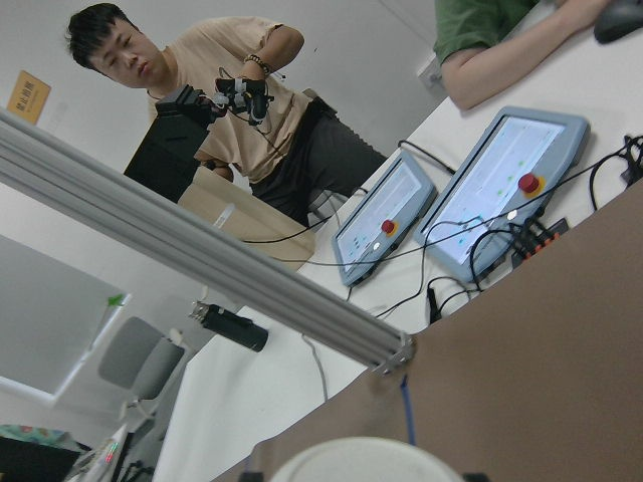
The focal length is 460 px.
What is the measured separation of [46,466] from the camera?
6.221ft

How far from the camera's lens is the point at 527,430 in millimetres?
441

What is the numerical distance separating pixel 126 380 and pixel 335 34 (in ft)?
7.855

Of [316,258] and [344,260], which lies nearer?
[344,260]

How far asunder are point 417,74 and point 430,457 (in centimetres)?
236.1

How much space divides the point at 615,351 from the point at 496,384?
12.5 centimetres

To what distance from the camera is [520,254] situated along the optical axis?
0.640 m

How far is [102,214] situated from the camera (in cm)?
46.7

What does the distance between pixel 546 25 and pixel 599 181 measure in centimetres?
36.3

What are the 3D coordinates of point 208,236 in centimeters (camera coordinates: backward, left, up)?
(-49.8, 12.2, 0.3)

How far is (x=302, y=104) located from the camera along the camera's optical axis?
158.6 centimetres

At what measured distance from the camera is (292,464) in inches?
6.40

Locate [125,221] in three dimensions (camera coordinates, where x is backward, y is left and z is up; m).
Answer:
(-0.474, 0.201, 0.018)

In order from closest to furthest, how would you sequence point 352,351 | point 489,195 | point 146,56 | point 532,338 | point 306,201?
point 532,338
point 352,351
point 489,195
point 146,56
point 306,201

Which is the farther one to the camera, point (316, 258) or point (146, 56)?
point (146, 56)

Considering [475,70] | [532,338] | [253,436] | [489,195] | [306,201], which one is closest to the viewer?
[532,338]

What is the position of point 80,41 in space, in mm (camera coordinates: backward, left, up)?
(-1323, 691, 566)

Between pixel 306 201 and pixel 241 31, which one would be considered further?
pixel 306 201

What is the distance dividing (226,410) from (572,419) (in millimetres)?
1056

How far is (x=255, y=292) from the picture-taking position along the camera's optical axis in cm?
53.9

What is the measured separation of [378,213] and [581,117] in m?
0.476

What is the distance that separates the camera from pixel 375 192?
1132 mm

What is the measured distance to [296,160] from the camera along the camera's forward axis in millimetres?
1584
